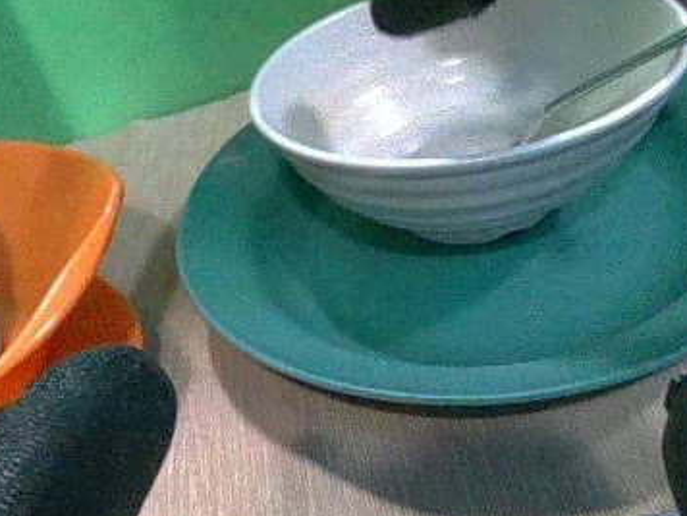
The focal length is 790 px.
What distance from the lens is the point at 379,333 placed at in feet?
0.861

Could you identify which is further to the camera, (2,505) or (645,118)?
(645,118)

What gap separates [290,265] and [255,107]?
0.190 ft

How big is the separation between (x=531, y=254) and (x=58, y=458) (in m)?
0.227

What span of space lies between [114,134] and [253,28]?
0.099 metres

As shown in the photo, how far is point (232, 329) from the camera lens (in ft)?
0.788

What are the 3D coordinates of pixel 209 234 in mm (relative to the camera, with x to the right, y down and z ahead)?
(-49, -8, 288)

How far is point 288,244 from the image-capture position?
29.9 cm

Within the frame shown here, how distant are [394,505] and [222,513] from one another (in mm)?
52

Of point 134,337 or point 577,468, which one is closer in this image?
point 577,468

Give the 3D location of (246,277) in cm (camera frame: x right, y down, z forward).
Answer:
(-3.4, 0.7, 27.6)

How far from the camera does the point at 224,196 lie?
307 mm

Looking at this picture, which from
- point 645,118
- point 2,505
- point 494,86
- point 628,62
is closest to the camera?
point 2,505

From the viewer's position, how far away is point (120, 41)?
1.406 feet

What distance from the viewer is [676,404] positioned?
0.097 metres

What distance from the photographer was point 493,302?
0.263 m

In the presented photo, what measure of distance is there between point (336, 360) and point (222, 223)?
3.46 inches

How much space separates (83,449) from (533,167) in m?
0.172

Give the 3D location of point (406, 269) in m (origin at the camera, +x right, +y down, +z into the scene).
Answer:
(0.023, 0.005, 0.286)

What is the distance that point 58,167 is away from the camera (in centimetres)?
30.0

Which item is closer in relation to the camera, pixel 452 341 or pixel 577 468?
pixel 577 468

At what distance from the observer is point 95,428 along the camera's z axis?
7.8 cm

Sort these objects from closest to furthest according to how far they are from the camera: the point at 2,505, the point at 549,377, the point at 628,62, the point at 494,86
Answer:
the point at 2,505
the point at 549,377
the point at 628,62
the point at 494,86
